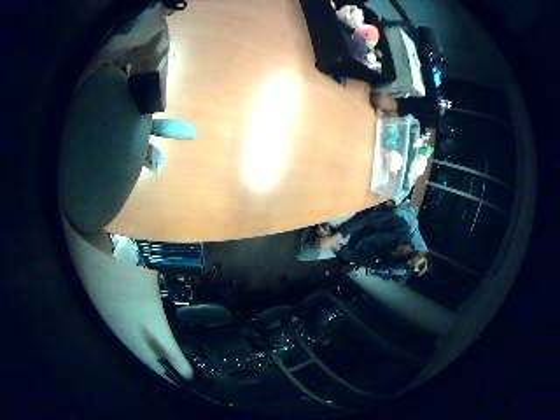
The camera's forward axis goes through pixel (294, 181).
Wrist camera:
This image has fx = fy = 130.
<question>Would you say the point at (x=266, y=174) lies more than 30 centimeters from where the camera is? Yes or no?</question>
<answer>yes</answer>
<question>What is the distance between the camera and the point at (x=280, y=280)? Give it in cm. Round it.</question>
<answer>It's roughly 175 centimeters from the lens.</answer>
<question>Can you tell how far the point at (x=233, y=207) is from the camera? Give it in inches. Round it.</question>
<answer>Close to 13 inches.</answer>
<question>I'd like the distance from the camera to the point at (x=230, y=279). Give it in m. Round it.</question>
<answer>Approximately 1.26 meters.</answer>
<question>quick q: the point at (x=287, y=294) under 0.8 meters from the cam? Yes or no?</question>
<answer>no</answer>
